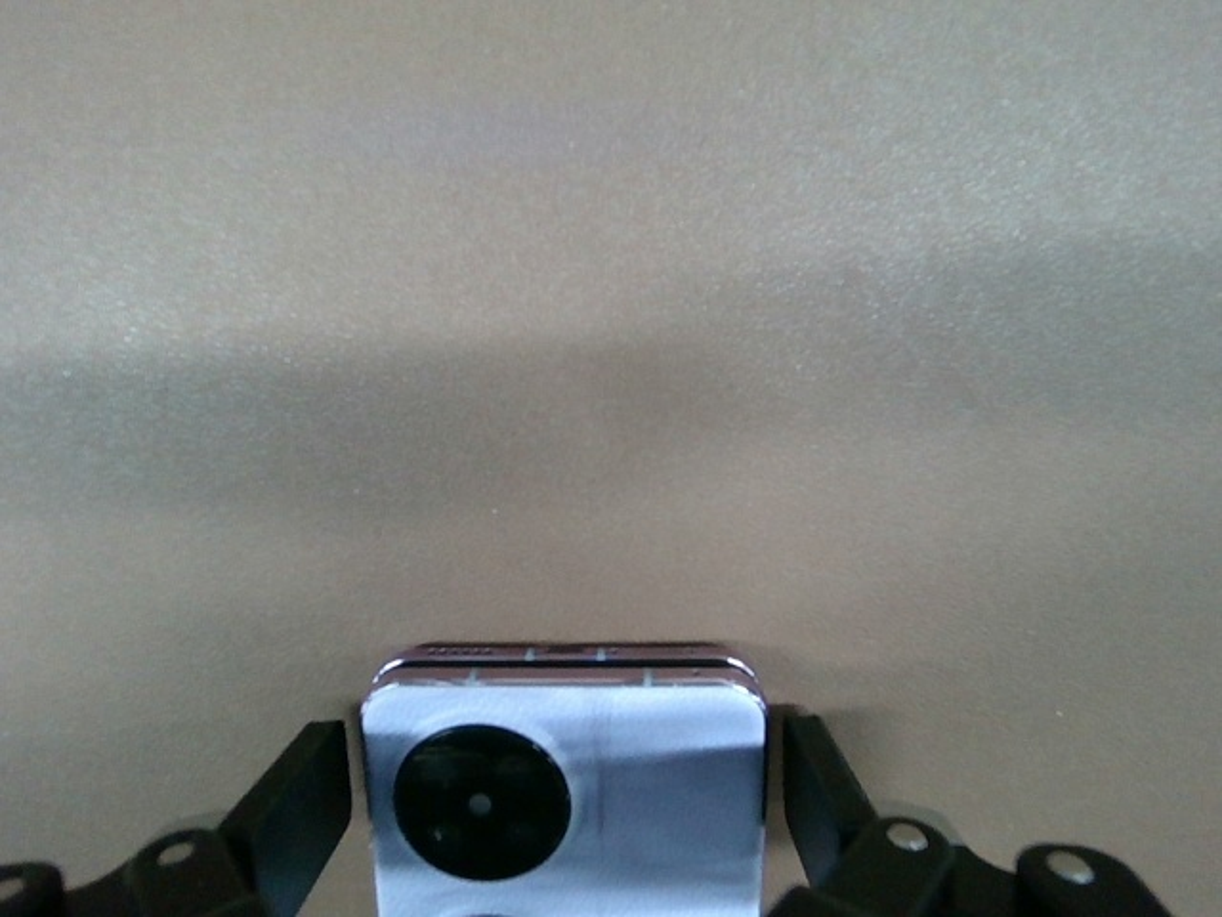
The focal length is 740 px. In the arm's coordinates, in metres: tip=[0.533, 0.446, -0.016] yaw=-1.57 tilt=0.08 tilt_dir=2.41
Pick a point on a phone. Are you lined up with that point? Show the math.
Phone: pixel (568, 784)
Where the gripper would land: (567, 730)
Error right in the image ≈ 0.003 m
Error up in the image ≈ 0.006 m (as if seen from straight overhead; perspective puts the point's pixel below the landing spot)
Image right, in the arm's axes = (cos(yaw), sin(yaw)) = (cos(-1.57), sin(-1.57)) = (0.001, -1.000)
Image up, in the arm's axes = (-sin(yaw), cos(yaw)) = (1.000, 0.001)
Move = error right × image right + error up × image up = 0.003 × (0.001, -1.000) + 0.006 × (1.000, 0.001) = (0.006, -0.003) m
Target = tip + move = (0.533, 0.446) + (0.006, -0.003) = (0.539, 0.443) m
Length of the move = √(0.006² + (-0.003)²) = 0.007 m
Lined up (within 0.02 m)? 0.007 < 0.02, so yes
